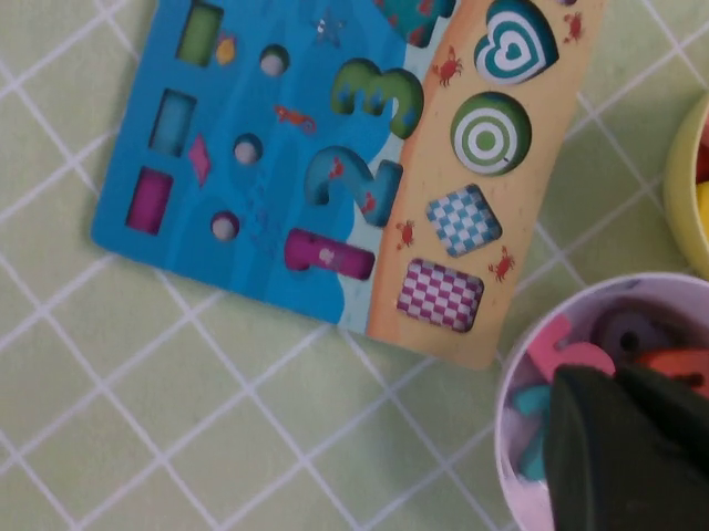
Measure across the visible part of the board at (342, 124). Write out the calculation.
Actual size ≈ 18.7 cm
Opposite edges: (140, 64), (545, 186)
Size in the image = √((545 − 140)² + (186 − 64)²) = 423 px
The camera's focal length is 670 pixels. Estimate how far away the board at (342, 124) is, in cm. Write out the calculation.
Depth = focal length × actual size / size in the image = 670 × 18.7 / 423 = 29.6 cm
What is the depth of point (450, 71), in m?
0.300
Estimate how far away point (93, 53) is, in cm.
30.2
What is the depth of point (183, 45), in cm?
30.0
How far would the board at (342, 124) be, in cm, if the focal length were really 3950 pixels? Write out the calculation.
Depth = focal length × actual size / size in the image = 3950 × 18.7 / 423 = 174.6 cm
